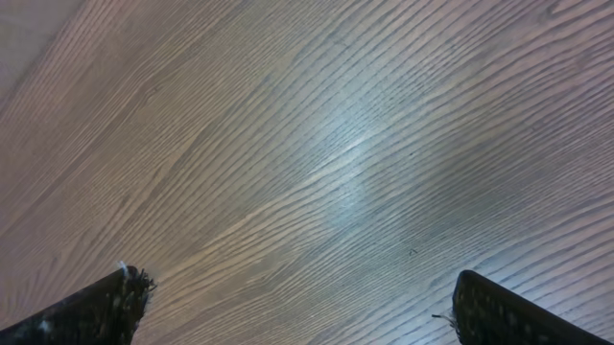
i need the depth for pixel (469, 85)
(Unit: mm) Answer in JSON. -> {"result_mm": 295}
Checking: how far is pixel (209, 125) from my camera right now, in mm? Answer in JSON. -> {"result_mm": 383}
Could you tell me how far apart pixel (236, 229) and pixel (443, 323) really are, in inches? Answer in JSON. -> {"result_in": 10.0}
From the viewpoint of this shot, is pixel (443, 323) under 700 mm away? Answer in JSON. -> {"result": true}
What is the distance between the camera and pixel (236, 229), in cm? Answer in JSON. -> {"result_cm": 38.5}
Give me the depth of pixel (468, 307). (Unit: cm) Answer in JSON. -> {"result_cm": 8.7}
